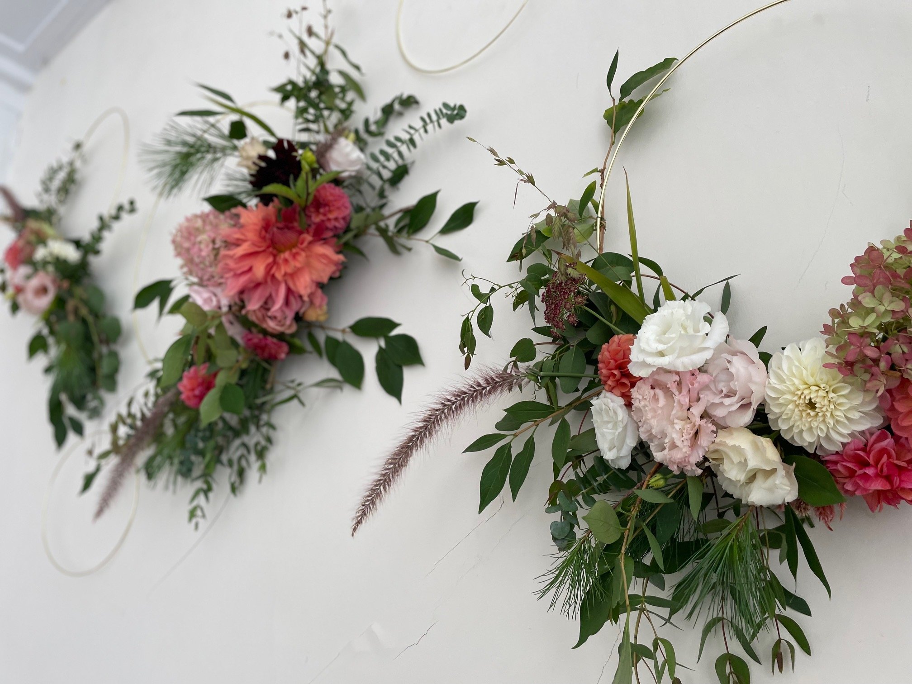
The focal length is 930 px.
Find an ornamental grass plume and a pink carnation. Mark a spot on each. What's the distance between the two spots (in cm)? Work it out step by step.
Ornamental grass plume: at (433, 427), depth ≈ 75.3 cm
Pink carnation: at (674, 418), depth ≈ 63.9 cm
Difference in the image plane ≈ 16.9 cm
Depth difference = 75.3 − 63.9 = 11.4 cm
Total distance = √(difference in the image plane² + depth difference²) = √(16.9² + 11.4²) = 20.4 cm
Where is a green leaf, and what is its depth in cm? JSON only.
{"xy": [808, 549], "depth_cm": 63.4}
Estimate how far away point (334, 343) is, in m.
0.960
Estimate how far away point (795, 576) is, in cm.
65.0
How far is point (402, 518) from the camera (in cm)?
86.8
